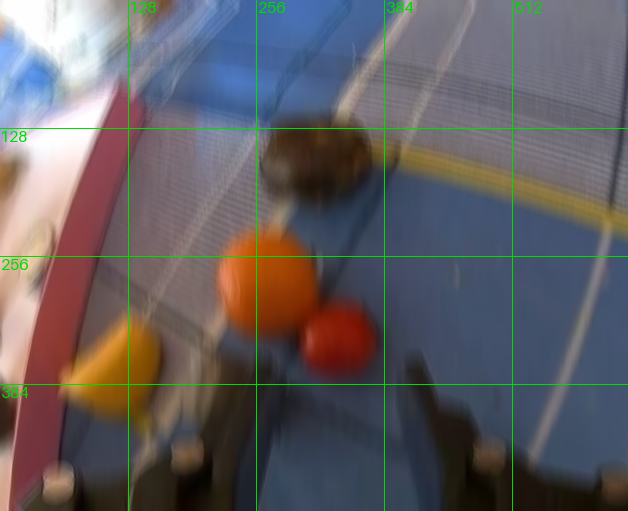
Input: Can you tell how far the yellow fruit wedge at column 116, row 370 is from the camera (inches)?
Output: 6.5 inches
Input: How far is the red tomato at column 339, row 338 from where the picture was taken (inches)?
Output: 5.7 inches
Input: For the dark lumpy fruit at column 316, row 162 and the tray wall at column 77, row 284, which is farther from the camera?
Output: the tray wall
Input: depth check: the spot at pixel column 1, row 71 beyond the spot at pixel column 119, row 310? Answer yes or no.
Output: yes
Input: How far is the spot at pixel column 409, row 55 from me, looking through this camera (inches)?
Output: 8.4 inches
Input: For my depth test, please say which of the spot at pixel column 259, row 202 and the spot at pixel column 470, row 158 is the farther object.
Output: the spot at pixel column 259, row 202
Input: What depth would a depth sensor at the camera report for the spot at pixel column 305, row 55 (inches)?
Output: 9.4 inches
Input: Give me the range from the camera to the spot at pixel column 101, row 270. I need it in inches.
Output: 8.8 inches
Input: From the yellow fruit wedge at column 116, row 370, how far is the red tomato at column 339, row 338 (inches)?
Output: 3.8 inches
